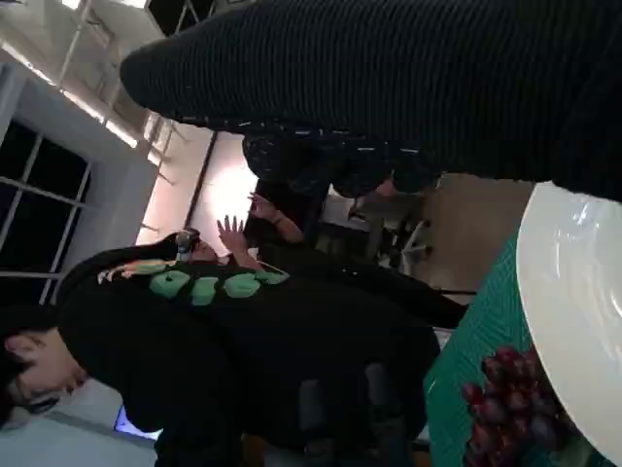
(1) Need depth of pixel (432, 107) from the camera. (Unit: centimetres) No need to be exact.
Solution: That's 6 cm.
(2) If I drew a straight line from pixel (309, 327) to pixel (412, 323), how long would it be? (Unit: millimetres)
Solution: 180 mm
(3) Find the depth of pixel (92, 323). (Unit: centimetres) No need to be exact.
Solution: 58 cm.
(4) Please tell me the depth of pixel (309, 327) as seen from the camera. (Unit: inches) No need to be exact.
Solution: Estimated at 23 in.
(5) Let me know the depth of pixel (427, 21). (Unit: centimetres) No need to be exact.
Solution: It's about 6 cm away.
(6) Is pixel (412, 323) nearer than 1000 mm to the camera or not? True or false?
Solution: true
